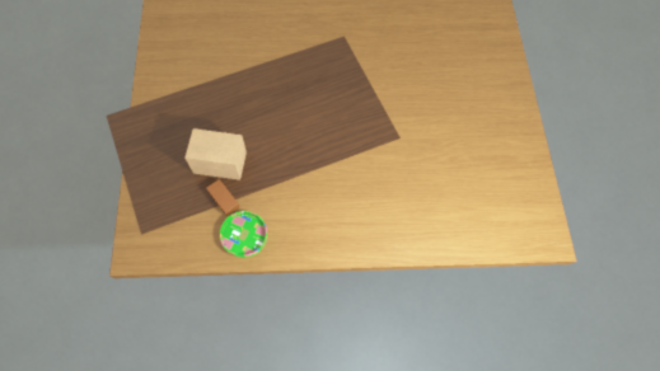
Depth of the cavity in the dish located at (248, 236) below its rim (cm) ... 1.2 cm
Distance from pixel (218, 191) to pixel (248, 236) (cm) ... 11.1 cm
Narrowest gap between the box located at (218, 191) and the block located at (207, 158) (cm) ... 1.3 cm
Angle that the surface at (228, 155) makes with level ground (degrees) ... 1 deg
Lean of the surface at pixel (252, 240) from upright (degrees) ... 89 deg
